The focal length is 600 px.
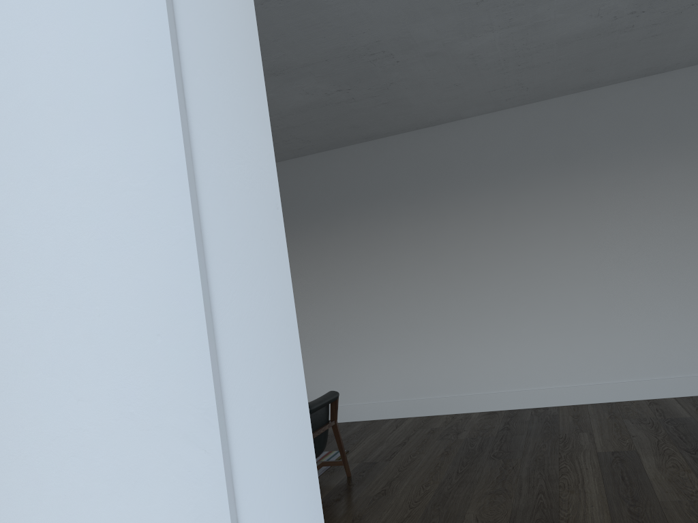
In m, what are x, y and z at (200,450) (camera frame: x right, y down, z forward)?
(-0.35, 0.45, 1.43)

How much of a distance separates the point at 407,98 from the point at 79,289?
4.67m

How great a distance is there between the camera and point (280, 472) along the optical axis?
1.17 meters

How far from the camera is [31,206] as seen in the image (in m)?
1.62

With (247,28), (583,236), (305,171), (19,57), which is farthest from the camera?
(305,171)

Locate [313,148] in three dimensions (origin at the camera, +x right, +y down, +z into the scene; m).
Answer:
(-0.42, -1.32, 7.05)

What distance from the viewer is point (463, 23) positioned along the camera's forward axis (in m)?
4.30

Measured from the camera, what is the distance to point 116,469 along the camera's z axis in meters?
1.51

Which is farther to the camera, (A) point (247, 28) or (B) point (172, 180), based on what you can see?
(B) point (172, 180)

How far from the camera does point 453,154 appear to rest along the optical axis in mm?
6760

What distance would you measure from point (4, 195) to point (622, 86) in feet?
20.1

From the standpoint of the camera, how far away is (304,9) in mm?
3778

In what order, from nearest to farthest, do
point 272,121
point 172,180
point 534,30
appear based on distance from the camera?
point 172,180 < point 534,30 < point 272,121

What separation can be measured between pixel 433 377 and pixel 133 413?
557 centimetres

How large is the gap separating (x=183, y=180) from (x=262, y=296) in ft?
1.39

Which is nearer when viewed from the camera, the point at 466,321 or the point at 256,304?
the point at 256,304

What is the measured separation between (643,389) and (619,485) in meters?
2.60

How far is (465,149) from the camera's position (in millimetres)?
6717

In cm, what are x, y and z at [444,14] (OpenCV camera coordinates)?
(65, -168, 411)

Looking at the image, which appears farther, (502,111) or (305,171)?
(305,171)

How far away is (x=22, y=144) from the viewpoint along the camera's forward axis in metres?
1.63

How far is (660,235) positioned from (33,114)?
19.5 ft

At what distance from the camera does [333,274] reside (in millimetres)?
7199
